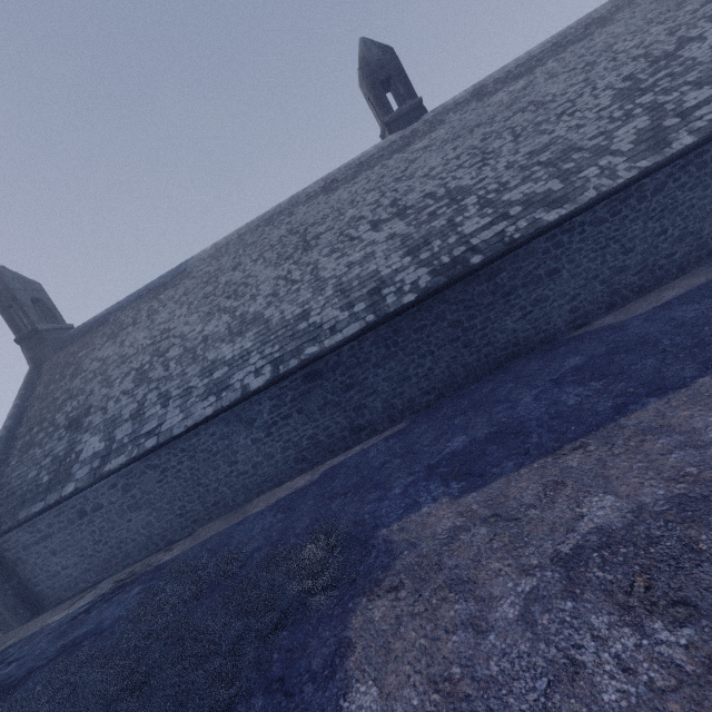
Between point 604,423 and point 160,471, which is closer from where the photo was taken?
point 604,423

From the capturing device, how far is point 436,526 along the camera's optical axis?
5.30m

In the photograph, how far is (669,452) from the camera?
435cm

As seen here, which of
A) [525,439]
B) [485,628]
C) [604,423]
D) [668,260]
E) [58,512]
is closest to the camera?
[485,628]

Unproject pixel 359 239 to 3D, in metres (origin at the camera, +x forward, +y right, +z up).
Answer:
(11.90, 0.13, 3.89)

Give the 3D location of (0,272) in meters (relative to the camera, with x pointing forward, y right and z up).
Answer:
(16.09, -16.07, 3.80)

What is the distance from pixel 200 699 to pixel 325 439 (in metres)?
6.33

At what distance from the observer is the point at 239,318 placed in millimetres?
12039

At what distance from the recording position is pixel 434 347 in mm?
9797

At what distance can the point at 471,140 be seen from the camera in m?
12.9

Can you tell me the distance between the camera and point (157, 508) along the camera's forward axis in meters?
10.8

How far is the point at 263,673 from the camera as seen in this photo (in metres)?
4.47

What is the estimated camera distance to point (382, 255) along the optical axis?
10961 mm

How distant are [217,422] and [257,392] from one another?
5.22 feet

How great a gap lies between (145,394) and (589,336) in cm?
1324

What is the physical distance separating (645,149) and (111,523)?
18.3m

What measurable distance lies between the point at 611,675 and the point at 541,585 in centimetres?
94

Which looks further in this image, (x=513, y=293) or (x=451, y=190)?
(x=451, y=190)

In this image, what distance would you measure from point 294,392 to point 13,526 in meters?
9.65

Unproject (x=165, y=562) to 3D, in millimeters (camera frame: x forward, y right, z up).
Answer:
(9711, -5204, -5629)

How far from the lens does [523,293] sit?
31.2 feet

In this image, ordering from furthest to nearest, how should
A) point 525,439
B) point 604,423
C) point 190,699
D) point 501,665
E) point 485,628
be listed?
point 525,439 → point 604,423 → point 190,699 → point 485,628 → point 501,665

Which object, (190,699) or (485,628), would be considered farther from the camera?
(190,699)
